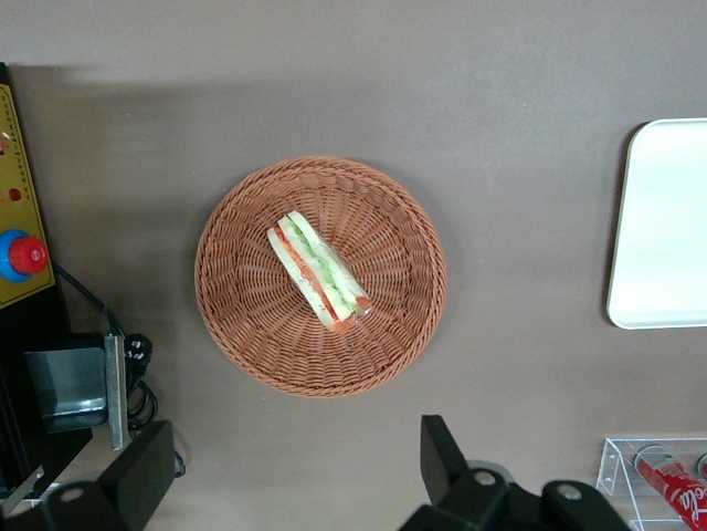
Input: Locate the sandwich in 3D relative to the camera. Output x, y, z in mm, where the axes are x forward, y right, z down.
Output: 448, -35, 6
